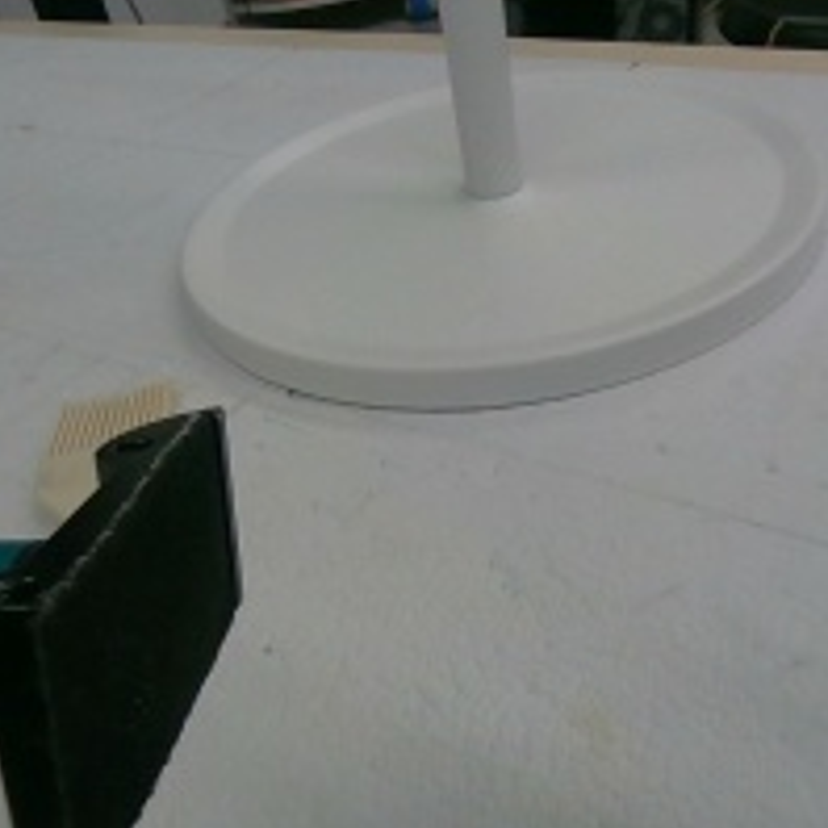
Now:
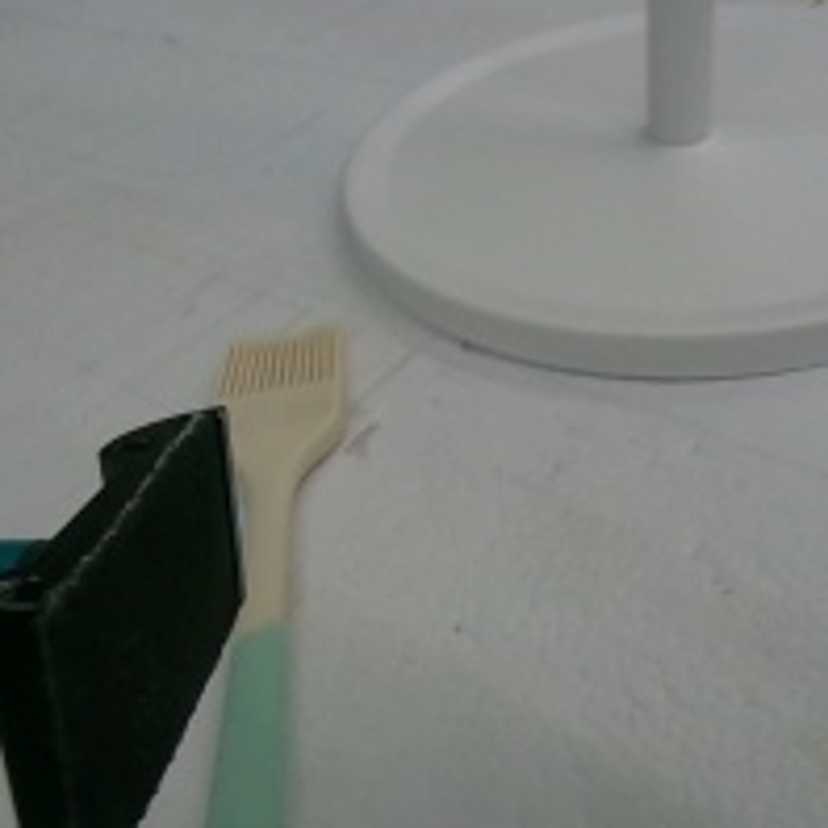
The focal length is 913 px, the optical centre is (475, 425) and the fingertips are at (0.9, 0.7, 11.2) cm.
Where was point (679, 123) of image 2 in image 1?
[491, 178]
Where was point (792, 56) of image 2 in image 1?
[602, 114]
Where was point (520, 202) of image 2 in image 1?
[345, 258]
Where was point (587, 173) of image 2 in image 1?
[409, 228]
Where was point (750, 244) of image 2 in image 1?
[550, 282]
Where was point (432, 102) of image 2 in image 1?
[273, 171]
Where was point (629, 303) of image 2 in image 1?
[437, 341]
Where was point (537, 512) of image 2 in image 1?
[347, 537]
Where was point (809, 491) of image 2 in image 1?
[595, 497]
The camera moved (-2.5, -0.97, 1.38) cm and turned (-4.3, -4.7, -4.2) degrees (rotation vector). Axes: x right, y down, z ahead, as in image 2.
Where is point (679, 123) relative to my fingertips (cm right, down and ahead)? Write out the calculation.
In image 1: (491, 178)
Lens distortion: small
With the camera's turn undone = (491, 178) rotated by (4.3, 4.7, 4.2) degrees = (589, 106)
Shift in x = 589 − 679 = -90 px
Pixels from centre = 589 − 475 = 114 px
Depth = (focal length × move right − pixels from centre × move ahead) / shift = (913 × (-2.5) − 114 × 1.38) / (-90) = (-2282.5 − 157.32) / (-90) = -2439.82 / (-90) = 27.1 cm
Right of the camera = (x − centre x) × depth / focal length = (679 − 475) × 27.1 / 913 = 6.1 cm
Down from the camera = (y − centre y) × depth / focal length = (123 − 425) × 27.1 / 913 = -9.0 cm
From the fingertips = (right, down, depth) − fingertips = (6.1, -9.0, 27.1) − (0.9, 0.7, 11.2) = (5.2, -9.7, 15.9) cm
If I closed now, would that point be between the fingertips? no
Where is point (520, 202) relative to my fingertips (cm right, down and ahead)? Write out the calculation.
In image 1: (345, 258)
Lens distortion: small
With the camera's turn undone = (345, 258) rotated by (4.3, 4.7, 4.2) degrees = (434, 181)
Shift in x = 434 − 520 = -86 px
Pixels from centre = 434 − 475 = -41 px
Depth = (focal length × move right − pixels from centre × move ahead) / shift = (913 × (-2.5) − (-41) × 1.38) / (-86) = (-2282.5 − (-56.58)) / (-86) = -2225.92 / (-86) = 25.9 cm
Right of the camera = (x − centre x) × depth / focal length = (520 − 475) × 25.9 / 913 = 1.3 cm
Down from the camera = (y − centre y) × depth / focal length = (202 − 425) × 25.9 / 913 = -6.3 cm
From the fingertips = (right, down, depth) − fingertips = (1.3, -6.3, 25.9) − (0.9, 0.7, 11.2) = (0.4, -7.0, 14.7) cm
If I closed now, would that point be between the fingertips? no
